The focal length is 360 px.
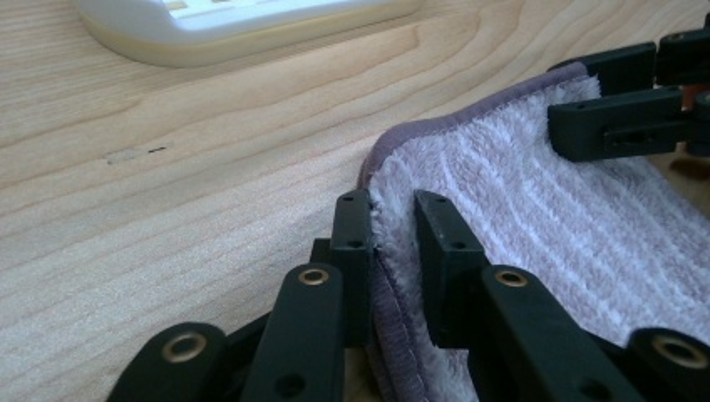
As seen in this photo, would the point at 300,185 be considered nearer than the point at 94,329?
No

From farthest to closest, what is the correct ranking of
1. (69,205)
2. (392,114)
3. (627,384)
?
(392,114)
(69,205)
(627,384)

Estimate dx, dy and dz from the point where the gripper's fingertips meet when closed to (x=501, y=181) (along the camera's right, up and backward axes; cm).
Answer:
(3.8, 1.4, -0.4)

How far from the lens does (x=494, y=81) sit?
180mm

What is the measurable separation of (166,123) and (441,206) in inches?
3.70

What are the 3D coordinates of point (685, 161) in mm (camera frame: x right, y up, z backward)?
(167, 20, -182)

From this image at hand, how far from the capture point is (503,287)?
6.5cm

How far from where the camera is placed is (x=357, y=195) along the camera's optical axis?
0.096 meters

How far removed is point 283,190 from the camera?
118 mm

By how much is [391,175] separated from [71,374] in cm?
8.9

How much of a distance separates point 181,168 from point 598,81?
16.1cm

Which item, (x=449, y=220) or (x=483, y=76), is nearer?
(x=449, y=220)

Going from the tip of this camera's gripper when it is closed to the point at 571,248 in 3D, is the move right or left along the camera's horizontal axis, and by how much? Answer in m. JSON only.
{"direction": "right", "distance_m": 0.056}

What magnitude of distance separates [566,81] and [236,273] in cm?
14.0

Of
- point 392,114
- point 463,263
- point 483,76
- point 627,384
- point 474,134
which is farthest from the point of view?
point 483,76

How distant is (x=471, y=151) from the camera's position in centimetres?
12.1

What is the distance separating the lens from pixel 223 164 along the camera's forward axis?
118 millimetres

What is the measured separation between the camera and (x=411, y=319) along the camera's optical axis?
0.083 metres

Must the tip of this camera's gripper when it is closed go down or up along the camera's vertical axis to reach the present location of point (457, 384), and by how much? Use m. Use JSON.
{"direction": "down", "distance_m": 0.033}

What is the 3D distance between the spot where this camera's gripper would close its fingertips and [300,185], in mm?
31

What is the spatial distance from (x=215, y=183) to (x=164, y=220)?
0.018 meters

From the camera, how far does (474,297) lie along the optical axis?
71mm

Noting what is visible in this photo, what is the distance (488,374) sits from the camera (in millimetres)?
65

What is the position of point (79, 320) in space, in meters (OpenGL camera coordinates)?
(-0.066, -0.028, -0.086)

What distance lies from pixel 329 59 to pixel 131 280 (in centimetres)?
11.4

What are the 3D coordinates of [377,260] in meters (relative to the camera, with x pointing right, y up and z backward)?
(0.005, -0.014, -0.087)
